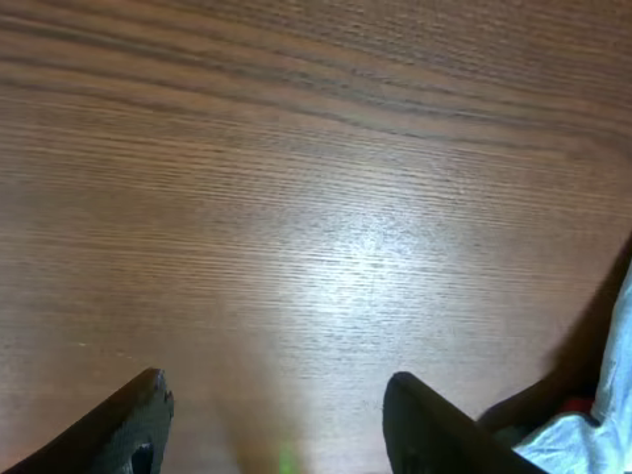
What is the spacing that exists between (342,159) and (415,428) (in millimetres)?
135

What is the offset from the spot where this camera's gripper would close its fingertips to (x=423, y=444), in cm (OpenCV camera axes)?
(2.8, 0.2, -1.8)

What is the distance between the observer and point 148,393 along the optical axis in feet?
0.27

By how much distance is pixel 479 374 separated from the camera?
12.05 inches

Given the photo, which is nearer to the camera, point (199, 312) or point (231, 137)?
point (231, 137)

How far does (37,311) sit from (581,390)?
37.9cm

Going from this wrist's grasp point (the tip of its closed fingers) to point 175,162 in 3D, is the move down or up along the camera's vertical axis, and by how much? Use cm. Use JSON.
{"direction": "up", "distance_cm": 6.6}

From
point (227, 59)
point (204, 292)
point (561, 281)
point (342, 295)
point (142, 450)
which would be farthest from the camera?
point (561, 281)

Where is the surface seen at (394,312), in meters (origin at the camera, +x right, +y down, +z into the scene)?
(0.045, 0.044, 0.254)

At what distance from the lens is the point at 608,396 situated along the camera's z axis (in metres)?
0.30

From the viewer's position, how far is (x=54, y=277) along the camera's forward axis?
0.19m

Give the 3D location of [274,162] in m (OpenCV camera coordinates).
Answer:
(-0.019, -0.033, 0.188)

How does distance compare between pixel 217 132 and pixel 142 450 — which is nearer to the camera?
pixel 142 450

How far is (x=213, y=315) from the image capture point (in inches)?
8.90

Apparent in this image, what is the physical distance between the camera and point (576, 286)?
27.7cm

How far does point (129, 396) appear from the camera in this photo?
74mm

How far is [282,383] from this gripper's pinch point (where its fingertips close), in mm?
183

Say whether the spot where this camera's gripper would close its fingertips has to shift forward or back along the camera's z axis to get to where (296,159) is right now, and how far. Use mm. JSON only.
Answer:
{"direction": "forward", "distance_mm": 95}

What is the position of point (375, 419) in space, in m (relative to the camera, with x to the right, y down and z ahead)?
(0.042, 0.130, 0.309)

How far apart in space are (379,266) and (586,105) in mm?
122

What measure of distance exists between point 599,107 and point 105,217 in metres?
0.23

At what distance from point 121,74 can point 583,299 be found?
0.962ft

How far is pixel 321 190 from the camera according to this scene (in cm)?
20.1

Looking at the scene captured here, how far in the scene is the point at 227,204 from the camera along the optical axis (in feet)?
0.63

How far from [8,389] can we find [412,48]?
26.9 cm

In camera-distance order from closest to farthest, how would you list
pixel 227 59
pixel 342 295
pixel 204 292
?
pixel 227 59 < pixel 204 292 < pixel 342 295

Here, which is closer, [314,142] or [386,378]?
[314,142]
